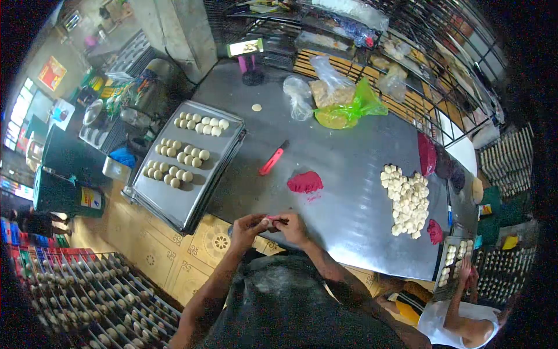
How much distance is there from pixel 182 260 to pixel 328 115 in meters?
1.545

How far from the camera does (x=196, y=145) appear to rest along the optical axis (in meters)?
0.641

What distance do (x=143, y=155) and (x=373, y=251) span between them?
1.156m

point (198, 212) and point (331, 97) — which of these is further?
point (331, 97)

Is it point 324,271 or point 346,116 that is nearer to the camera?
point 324,271

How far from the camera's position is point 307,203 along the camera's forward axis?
0.667 meters

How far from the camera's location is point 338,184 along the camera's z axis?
68.6cm

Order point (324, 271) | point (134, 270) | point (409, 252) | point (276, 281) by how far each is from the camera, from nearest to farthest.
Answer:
point (276, 281) < point (324, 271) < point (409, 252) < point (134, 270)

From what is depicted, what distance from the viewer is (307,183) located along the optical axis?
2.258ft

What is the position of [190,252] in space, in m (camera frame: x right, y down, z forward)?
(-0.700, 0.643, 1.333)

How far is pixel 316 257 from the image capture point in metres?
0.439

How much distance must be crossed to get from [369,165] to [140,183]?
964 millimetres

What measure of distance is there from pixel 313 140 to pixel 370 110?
0.310 m

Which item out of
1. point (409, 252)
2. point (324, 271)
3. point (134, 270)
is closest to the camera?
point (324, 271)

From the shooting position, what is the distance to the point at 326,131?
2.406ft

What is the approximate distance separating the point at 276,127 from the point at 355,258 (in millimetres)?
636

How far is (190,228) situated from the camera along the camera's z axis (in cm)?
60.3

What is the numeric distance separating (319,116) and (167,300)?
6.097ft

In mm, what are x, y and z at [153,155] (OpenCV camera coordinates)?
(-480, -89, 608)

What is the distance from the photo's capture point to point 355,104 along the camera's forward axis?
2.221 feet

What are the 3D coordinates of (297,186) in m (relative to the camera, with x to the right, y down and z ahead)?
(0.099, 0.034, 0.685)

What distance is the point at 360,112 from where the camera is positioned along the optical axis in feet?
2.271

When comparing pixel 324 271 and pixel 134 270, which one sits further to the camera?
pixel 134 270
